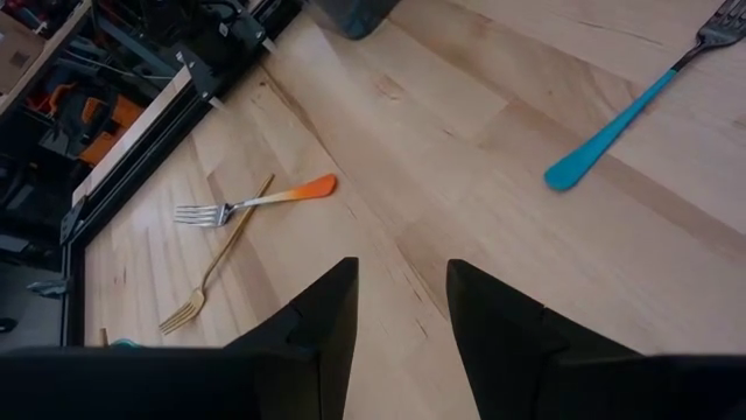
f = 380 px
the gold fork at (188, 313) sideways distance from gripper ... Left: 19.7 cm.
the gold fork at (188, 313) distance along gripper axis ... 22.0 cm.
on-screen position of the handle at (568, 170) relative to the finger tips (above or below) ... Above.
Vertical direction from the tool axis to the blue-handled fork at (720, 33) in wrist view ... Up.
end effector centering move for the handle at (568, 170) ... Right: 11.0 cm, up: 0.0 cm.
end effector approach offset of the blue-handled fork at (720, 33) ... 14.8 cm.
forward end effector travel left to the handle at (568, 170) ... 13.4 cm.
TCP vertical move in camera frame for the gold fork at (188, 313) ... Down.
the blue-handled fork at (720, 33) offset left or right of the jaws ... Right: 19.3 cm.
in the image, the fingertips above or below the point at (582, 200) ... Below.
